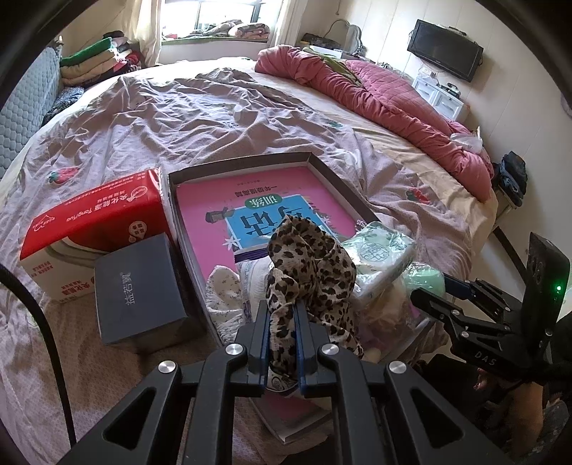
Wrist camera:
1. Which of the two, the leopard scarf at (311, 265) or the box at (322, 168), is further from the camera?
That's the box.
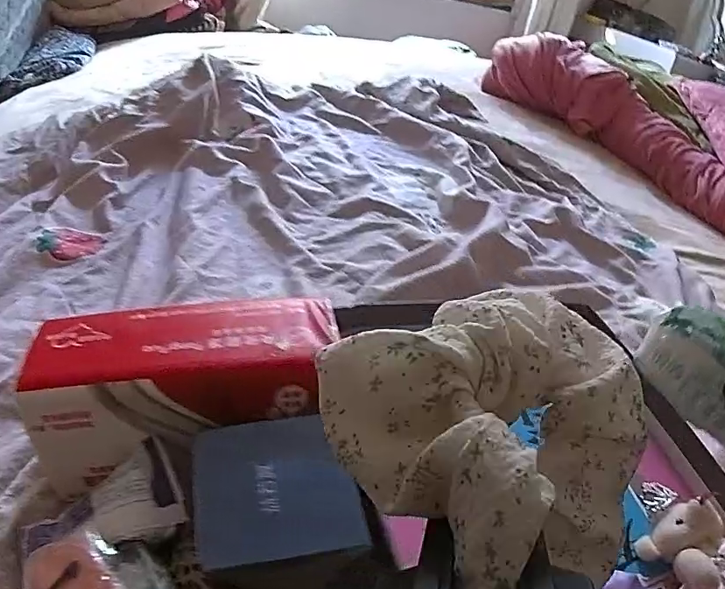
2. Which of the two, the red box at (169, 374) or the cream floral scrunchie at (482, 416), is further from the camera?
That's the red box.
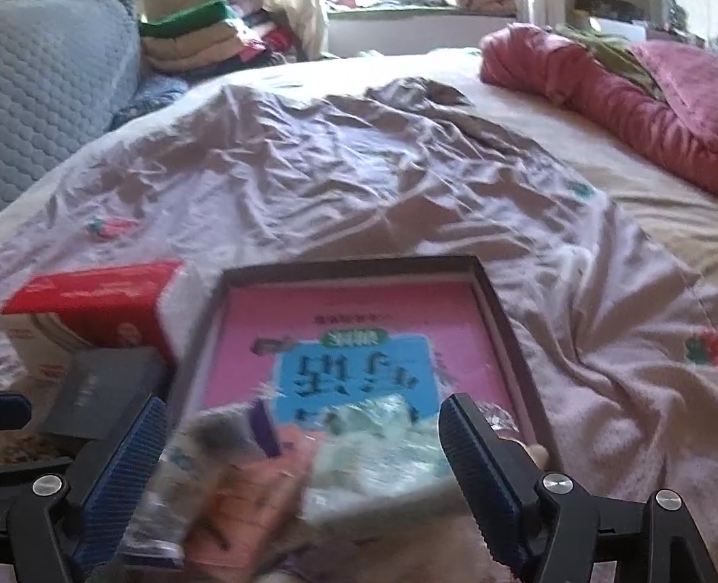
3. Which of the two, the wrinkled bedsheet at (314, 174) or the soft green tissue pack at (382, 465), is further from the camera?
That's the wrinkled bedsheet.
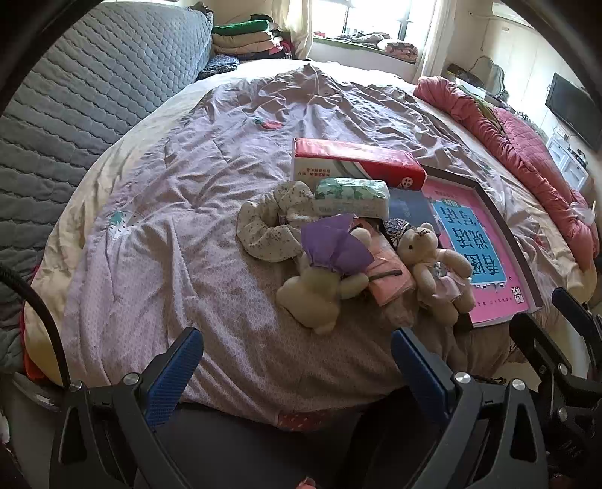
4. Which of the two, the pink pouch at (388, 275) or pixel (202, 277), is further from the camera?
That's pixel (202, 277).
